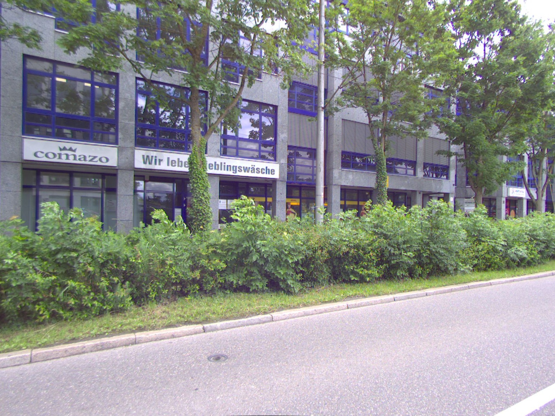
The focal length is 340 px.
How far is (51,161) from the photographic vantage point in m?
12.3

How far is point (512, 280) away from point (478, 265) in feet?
4.20

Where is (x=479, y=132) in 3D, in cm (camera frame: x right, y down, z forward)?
(987, -353, 1697)

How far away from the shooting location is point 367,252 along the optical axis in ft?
23.3

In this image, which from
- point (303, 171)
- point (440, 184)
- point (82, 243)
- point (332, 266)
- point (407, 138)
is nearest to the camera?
point (82, 243)

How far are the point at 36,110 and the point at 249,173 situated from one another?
8.74 meters

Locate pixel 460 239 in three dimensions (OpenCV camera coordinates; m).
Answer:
(4.90, 0.81, 9.26)

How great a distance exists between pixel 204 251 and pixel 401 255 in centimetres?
413

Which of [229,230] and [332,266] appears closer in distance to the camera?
[229,230]

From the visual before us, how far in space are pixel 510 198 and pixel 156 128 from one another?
36.3 metres

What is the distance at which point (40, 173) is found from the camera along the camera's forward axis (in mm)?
14634

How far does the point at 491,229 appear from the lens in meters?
9.65

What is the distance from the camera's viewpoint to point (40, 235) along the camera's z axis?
15.0ft

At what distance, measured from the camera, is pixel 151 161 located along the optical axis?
45.9 feet

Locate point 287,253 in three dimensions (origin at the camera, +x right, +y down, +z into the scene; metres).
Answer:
(0.16, 0.78, 6.07)

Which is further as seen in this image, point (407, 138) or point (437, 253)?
point (407, 138)

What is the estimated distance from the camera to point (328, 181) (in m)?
19.6

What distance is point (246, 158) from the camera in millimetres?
16336

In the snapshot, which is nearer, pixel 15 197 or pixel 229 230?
pixel 229 230

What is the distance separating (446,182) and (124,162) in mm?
22037

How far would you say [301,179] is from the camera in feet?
62.8

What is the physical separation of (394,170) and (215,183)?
497 inches

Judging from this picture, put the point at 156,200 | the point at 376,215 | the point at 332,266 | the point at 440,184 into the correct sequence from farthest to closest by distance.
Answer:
the point at 440,184 > the point at 156,200 > the point at 376,215 > the point at 332,266
